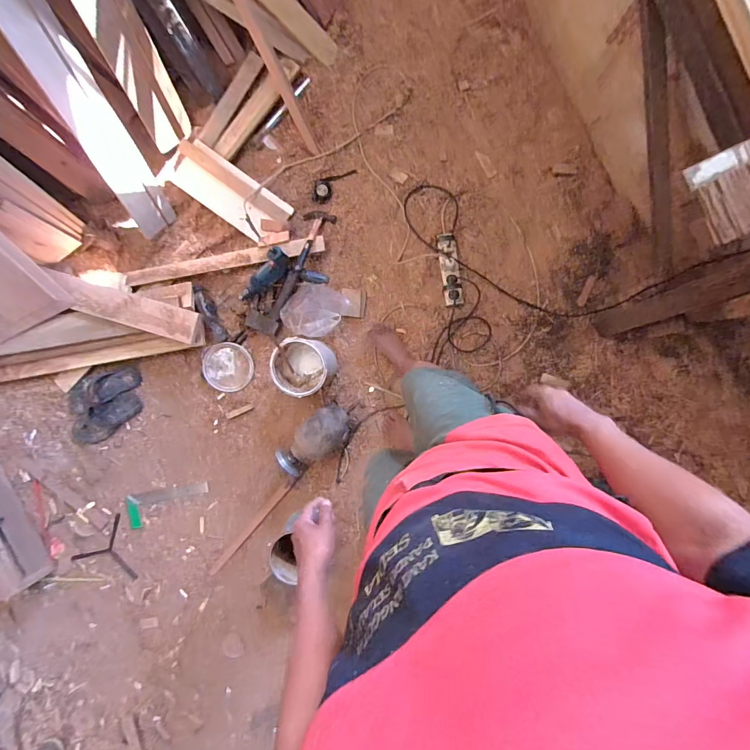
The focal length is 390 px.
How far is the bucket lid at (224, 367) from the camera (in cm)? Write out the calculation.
Edge pixels: (201, 367), (254, 367)
True span across the line of sight ≈ 19.1 cm
Apparent span = 254 - 201 = 53 px
Distance = focal length × true span / apparent span = 390 × 19.1 / 53 = 140.5 cm
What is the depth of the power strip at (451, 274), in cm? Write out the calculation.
Edge pixels: (445, 233), (455, 307)
True span across the line of sight ≈ 25.3 cm
Apparent span = √((455 - 445)² + (307 - 233)²) = 75 px
Distance = focal length × true span / apparent span = 390 × 25.3 / 75 = 131.6 cm
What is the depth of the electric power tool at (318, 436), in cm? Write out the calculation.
Edge pixels: (282, 470), (348, 413)
True span across the line of sight ≈ 29.5 cm
Apparent span = √((348 - 282)² + (470 - 413)²) = 87 px
Distance = focal length × true span / apparent span = 390 × 29.5 / 87 = 132.2 cm
